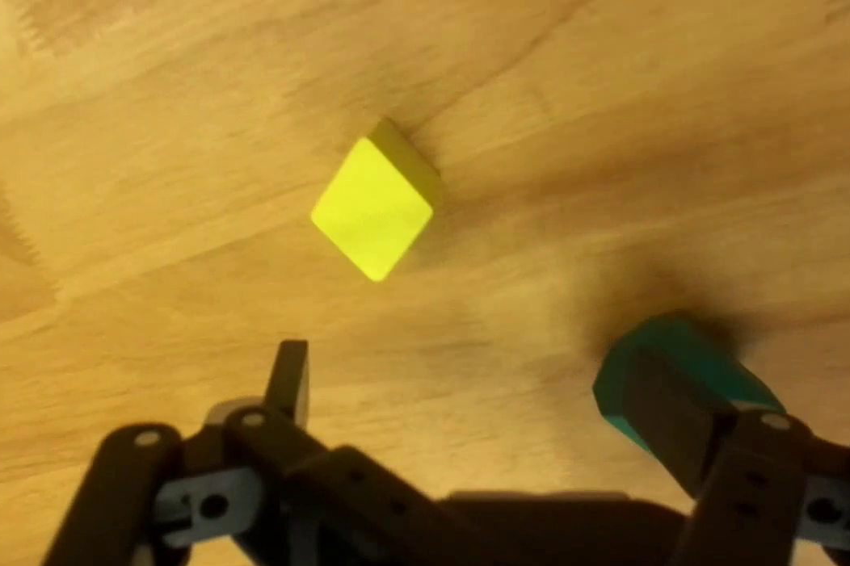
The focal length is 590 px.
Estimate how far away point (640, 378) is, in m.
0.15
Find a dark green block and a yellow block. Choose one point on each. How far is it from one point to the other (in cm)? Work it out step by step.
Dark green block: at (695, 351), depth: about 17.5 cm
Yellow block: at (372, 211), depth: about 16.6 cm
Gap across the image: about 10.3 cm
Depth gap = 17.5 - 16.6 = 0.9 cm
Distance = sqrt(gap across the image^2 + depth gap^2) = sqrt(10.3^2 + 0.9^2) = 10.3 cm
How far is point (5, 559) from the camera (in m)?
0.33
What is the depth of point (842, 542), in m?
0.11
